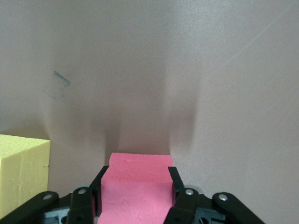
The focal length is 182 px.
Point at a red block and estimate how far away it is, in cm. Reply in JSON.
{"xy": [138, 196], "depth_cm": 12.3}
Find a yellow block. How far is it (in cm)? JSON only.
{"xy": [23, 173], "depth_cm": 15.2}
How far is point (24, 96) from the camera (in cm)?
18.1
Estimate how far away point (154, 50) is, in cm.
17.5
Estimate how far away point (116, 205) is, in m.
0.12
